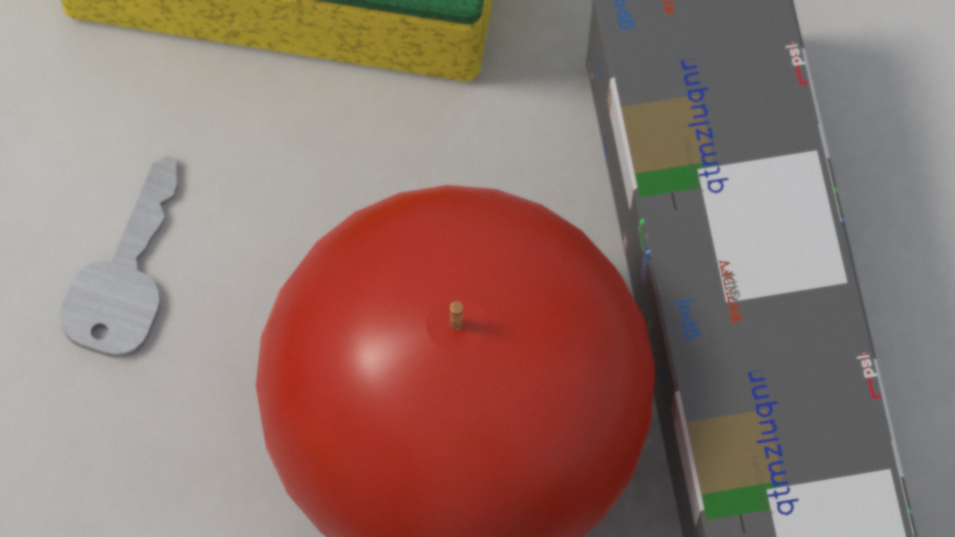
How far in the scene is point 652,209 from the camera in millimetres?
674

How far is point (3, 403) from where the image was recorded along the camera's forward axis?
69.7 cm

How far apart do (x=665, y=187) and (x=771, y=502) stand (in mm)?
73

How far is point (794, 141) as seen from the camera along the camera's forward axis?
2.230 feet

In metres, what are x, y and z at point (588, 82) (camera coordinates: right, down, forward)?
(0.026, -0.043, 0.726)

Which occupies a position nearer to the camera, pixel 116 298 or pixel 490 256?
pixel 490 256

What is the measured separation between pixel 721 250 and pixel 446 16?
8.1 centimetres

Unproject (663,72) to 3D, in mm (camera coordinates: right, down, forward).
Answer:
(41, -43, 685)

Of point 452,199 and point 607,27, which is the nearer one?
point 452,199

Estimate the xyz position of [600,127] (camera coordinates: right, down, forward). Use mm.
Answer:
(28, -32, 718)

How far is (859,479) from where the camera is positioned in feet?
2.144

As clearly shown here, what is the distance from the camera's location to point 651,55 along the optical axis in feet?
2.252

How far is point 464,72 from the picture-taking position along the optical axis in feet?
2.357

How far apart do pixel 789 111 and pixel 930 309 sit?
0.061 metres

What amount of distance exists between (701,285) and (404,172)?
85 millimetres

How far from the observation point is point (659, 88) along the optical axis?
68.4 centimetres

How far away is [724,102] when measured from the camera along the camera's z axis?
2.240 ft

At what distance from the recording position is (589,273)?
2.098 feet

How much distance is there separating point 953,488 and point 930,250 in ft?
0.185

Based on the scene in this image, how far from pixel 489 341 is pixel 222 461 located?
0.096 m
